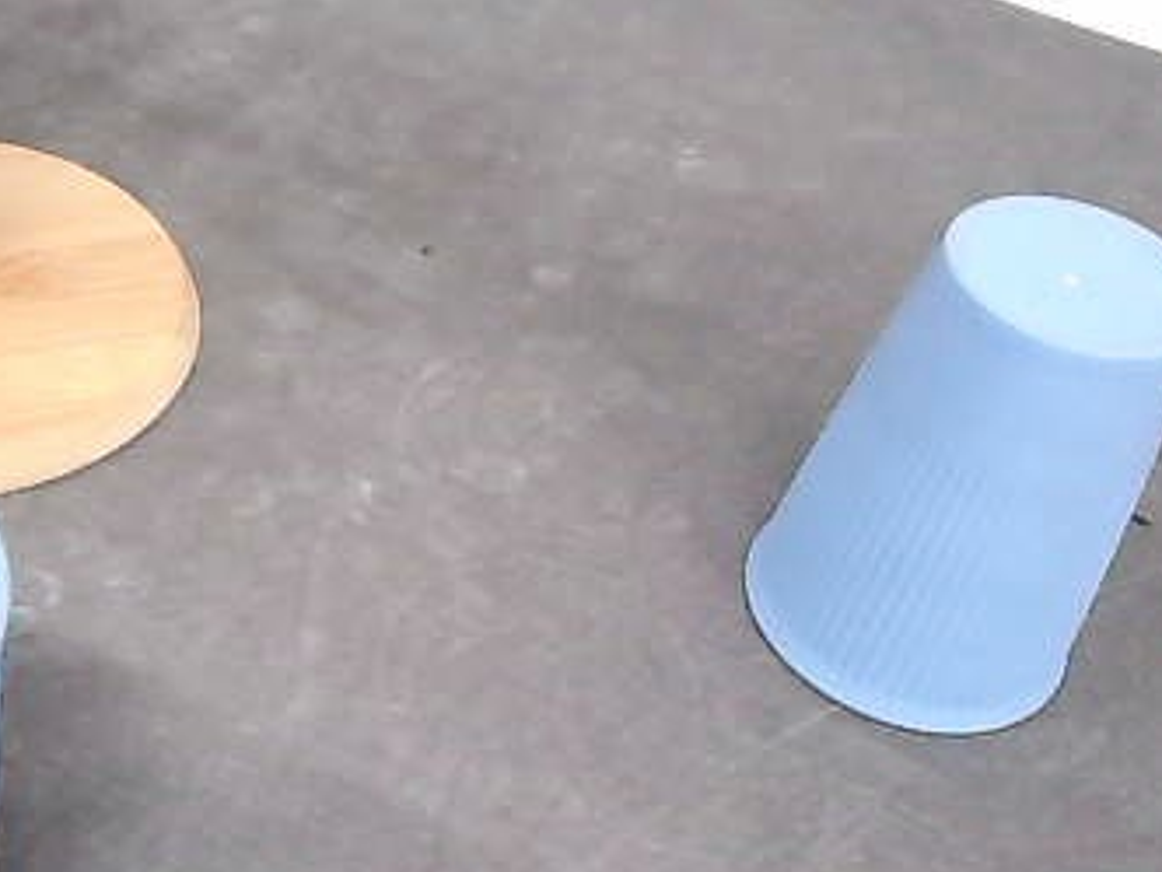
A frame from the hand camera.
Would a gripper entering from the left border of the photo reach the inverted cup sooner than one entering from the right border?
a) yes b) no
b
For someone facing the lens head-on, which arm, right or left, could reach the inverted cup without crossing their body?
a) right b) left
b
